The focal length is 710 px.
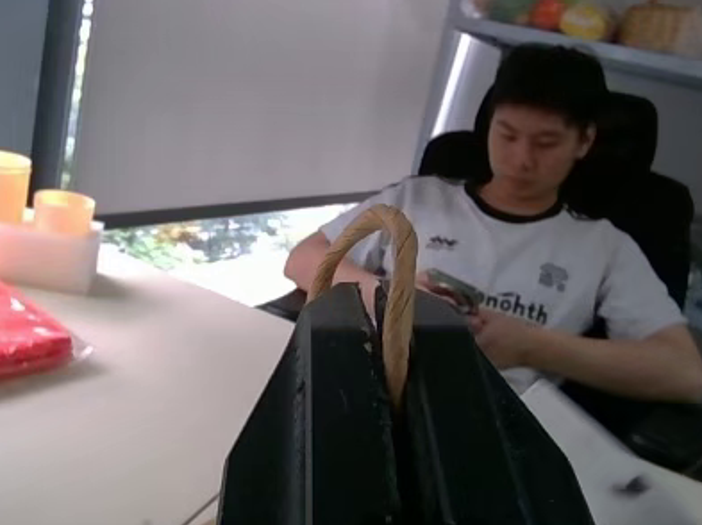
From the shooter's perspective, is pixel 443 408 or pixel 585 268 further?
pixel 585 268

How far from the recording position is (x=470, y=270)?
1.107 m

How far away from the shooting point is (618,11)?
142.3 cm

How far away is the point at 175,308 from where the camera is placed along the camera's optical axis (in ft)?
2.395

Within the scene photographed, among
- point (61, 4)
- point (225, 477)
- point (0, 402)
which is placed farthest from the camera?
point (61, 4)

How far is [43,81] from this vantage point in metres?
0.965

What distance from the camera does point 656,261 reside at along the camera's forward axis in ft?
3.889

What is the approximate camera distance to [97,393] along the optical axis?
0.520 m

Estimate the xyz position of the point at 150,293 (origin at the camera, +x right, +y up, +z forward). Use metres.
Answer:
(-0.217, -0.034, 0.748)

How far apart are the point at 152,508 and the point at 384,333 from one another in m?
0.390

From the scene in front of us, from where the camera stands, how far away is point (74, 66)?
3.182 ft

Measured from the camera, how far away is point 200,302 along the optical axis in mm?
764

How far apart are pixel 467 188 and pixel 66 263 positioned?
0.681 meters

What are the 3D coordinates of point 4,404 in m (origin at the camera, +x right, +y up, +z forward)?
(-0.242, -0.100, 0.474)

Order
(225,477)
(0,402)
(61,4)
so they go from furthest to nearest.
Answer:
1. (61,4)
2. (0,402)
3. (225,477)

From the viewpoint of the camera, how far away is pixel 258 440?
0.219ft

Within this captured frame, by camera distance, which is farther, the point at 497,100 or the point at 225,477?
the point at 497,100

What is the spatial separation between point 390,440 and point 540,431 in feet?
0.048

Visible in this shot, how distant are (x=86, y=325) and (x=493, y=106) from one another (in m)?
0.711

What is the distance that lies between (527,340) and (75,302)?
0.624 metres

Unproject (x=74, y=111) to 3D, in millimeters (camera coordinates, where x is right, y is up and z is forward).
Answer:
(-402, 220, 993)

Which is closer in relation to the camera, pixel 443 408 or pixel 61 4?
pixel 443 408
